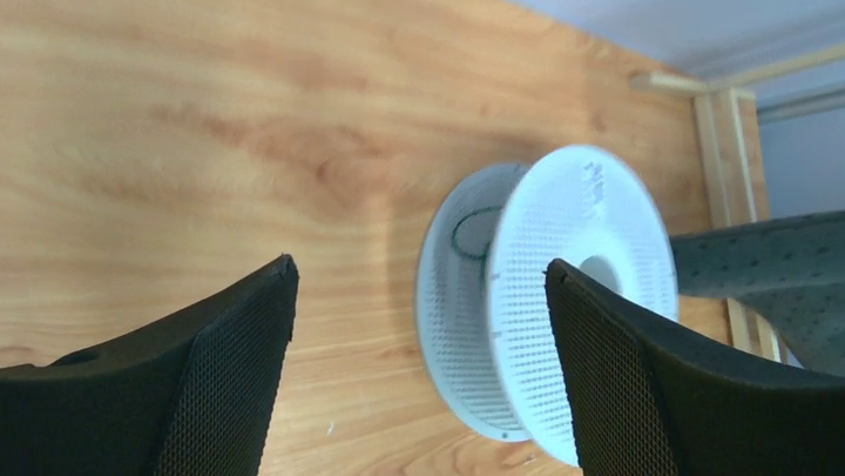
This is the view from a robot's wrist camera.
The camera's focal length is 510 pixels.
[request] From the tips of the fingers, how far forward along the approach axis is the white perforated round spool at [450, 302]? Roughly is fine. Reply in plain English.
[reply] In the pointing direction, the distance still to close between the jaws and the white perforated round spool at [450, 302] is 8cm.
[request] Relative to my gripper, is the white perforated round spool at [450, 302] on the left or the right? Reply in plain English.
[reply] The white perforated round spool at [450, 302] lies to the gripper's right.
